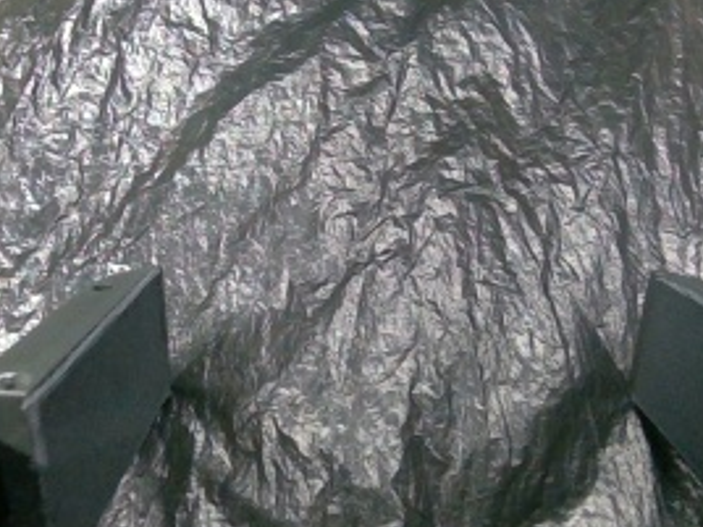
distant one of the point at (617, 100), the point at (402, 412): The point at (617, 100)
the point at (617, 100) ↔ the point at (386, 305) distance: 7.8 centimeters
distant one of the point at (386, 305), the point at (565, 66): The point at (565, 66)
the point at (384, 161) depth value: 12.7 centimeters
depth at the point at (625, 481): 9.2 centimeters
